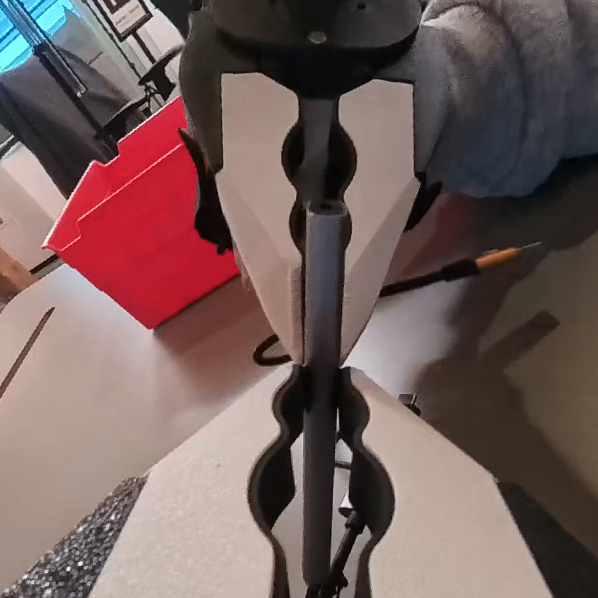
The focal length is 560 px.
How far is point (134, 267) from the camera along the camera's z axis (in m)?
0.456

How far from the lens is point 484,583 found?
69mm

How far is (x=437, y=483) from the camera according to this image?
0.089 meters

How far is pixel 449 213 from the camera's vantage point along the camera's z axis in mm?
364

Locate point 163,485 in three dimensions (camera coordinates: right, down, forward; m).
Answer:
(-0.023, 0.032, 0.089)

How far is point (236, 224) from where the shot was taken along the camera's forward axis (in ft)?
0.586

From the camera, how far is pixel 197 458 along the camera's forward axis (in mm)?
96

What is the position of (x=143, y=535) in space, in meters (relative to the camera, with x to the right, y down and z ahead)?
(-0.023, 0.036, 0.078)

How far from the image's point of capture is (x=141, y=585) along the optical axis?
0.228 ft

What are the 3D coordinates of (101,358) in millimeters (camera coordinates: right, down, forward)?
(-178, 59, 511)

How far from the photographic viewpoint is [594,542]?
0.159 meters

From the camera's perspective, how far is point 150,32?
147.44 inches
